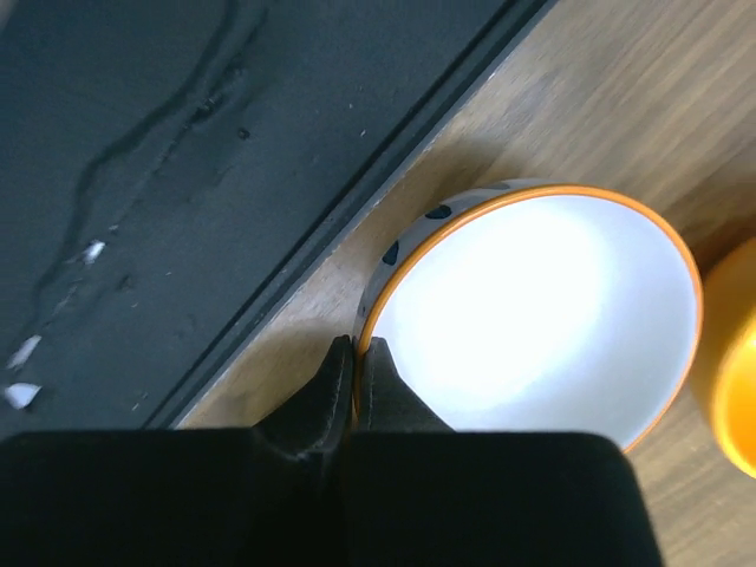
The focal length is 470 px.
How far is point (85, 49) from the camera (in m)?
0.16
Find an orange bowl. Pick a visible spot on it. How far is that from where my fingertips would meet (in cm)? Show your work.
Where the fingertips would meet: pixel (362, 347), depth: about 14.9 cm
Orange bowl: pixel (723, 377), depth: about 15.7 cm
Forward = object depth - fingertip depth = 15.7 - 14.9 = 0.8 cm
Right of the fingertips: about 12.4 cm
Down from the fingertips: about 1.2 cm
Total distance = sqrt(forward^2 + right^2 + down^2) = sqrt(0.8^2 + 12.4^2 + 1.2^2) = 12.5 cm
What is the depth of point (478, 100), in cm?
17.2
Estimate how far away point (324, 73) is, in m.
0.17
